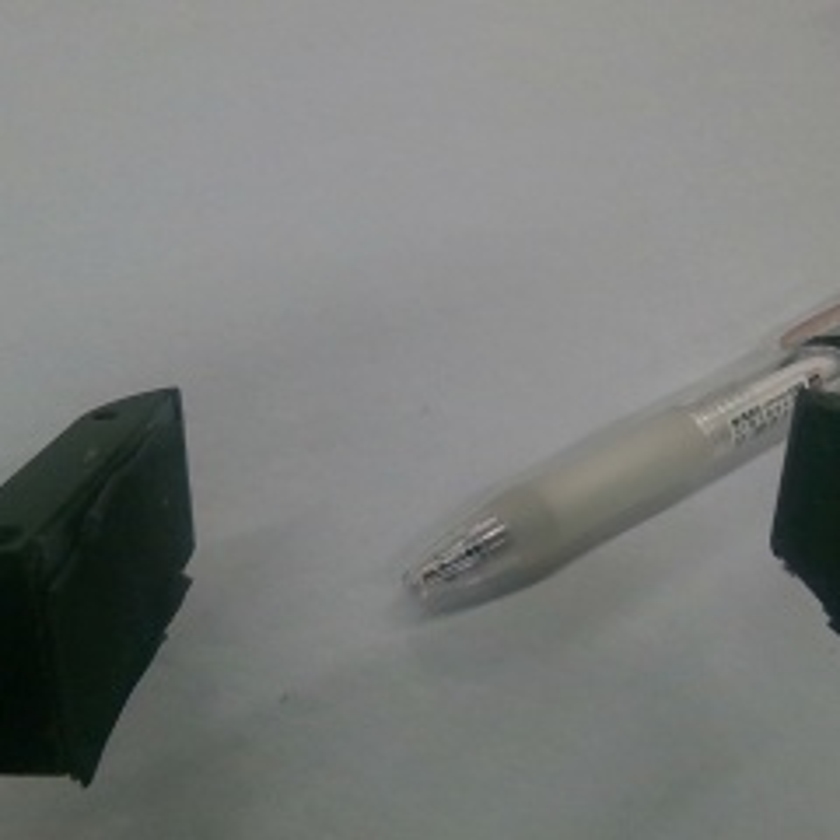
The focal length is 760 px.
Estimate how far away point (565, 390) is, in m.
0.14
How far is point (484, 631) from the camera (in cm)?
11.2
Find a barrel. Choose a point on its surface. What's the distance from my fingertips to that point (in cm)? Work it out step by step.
Where the fingertips would meet: at (474, 433), depth ≈ 11.2 cm
Barrel: at (645, 463), depth ≈ 13.2 cm
Ahead = object depth − fingertip depth = 13.2 − 11.2 = 2.0 cm
Right of the fingertips ≈ 3.2 cm
Down from the fingertips ≈ 0.6 cm
Total distance = √(ahead² + right² + down²) = √(2.0² + 3.2² + 0.6²) = 3.8 cm
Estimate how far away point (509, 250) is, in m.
0.16
